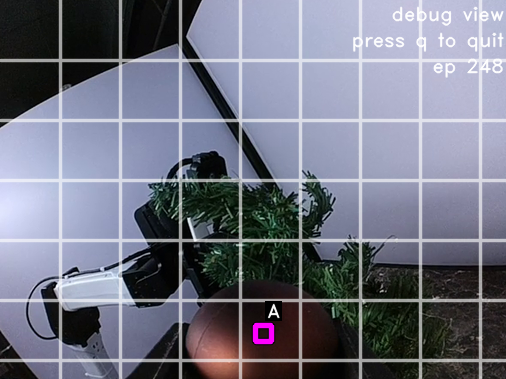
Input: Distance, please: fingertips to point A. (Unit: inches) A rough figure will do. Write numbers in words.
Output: One inch
